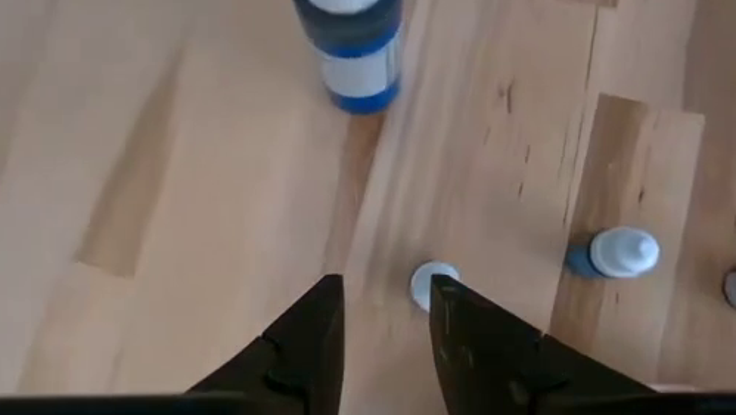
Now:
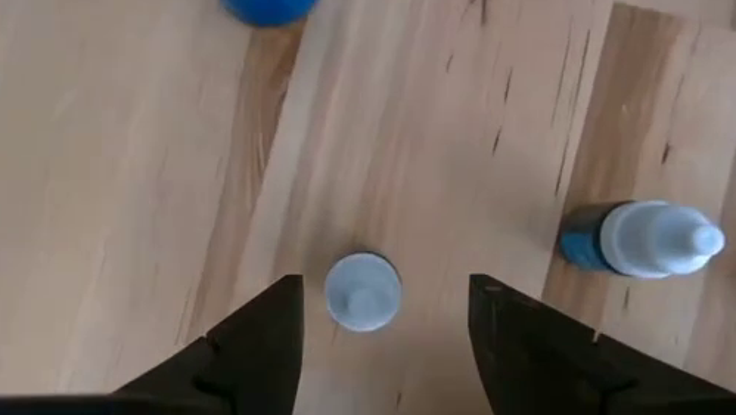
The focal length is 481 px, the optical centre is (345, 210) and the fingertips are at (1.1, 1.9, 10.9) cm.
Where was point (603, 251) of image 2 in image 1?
[594, 262]
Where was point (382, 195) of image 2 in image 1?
[441, 225]
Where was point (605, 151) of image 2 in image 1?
[597, 195]
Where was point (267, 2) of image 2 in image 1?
[365, 102]
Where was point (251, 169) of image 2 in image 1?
[350, 208]
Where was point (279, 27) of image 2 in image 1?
[368, 114]
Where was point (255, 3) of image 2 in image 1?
[357, 102]
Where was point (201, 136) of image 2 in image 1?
[316, 187]
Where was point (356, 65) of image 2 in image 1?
[421, 140]
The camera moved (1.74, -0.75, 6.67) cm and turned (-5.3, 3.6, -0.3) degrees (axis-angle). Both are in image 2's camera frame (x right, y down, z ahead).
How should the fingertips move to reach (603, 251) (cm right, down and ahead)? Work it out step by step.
Same point in image 1: (594, 262)
Lens distortion: small
With the camera's turn undone = (594, 262) rotated by (5.3, -3.6, 0.3) degrees = (555, 218)
Parallax in x = 555 - 603 = -48 px
Pixels from centre = 555 - 345 = 210 px
Depth = (focal length * move right - pixels from centre * move ahead) / parallax = (481 * 1.74 - 210 * 6.67) / (-48) = (836.94 - 1400.7) / (-48) = -563.76 / (-48) = 11.7 cm
Right of the camera = (x - centre x) * depth / focal length = (603 - 345) * 11.7 / 481 = 6.3 cm
Down from the camera = (y - centre y) * depth / focal length = (251 - 210) * 11.7 / 481 = 1.0 cm
From the fingertips = (right, down, depth) - fingertips = (6.3, 1.0, 11.7) - (1.1, 1.9, 10.9) = (5.2, -0.9, 0.8) cm
Between the fingers? no
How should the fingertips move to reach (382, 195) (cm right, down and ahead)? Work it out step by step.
Same point in image 1: (441, 225)
Lens distortion: small
With the camera's turn undone = (441, 225) rotated by (5.3, -3.6, 0.3) degrees = (410, 181)
Parallax in x = 410 - 382 = 28 px
Pixels from centre = 410 - 345 = 65 px
Depth = (focal length * move right - pixels from centre * move ahead) / parallax = (481 * 1.74 - 65 * 6.67) / 28 = (836.94 - 433.55) / 28 = 403.39 / 28 = 14.4 cm
Right of the camera = (x - centre x) * depth / focal length = (382 - 345) * 14.4 / 481 = 1.1 cm
Down from the camera = (y - centre y) * depth / focal length = (195 - 210) * 14.4 / 481 = -0.4 cm
From the fingertips = (right, down, depth) - fingertips = (1.1, -0.4, 14.4) - (1.1, 1.9, 10.9) = (0.0, -2.3, 3.5) cm
Between the fingers? no
